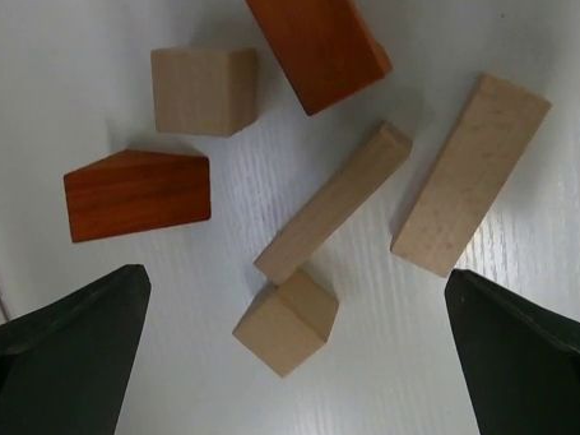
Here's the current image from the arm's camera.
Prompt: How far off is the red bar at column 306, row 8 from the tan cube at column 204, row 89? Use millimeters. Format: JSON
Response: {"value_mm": 45}

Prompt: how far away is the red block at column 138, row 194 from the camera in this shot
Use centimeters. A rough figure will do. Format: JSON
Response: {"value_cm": 21}

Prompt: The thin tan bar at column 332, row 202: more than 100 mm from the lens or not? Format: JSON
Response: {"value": true}

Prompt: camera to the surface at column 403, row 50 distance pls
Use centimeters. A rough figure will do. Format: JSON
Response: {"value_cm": 18}

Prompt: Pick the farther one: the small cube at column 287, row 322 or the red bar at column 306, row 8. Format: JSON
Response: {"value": "small cube"}

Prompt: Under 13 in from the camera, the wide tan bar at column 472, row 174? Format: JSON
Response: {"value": true}

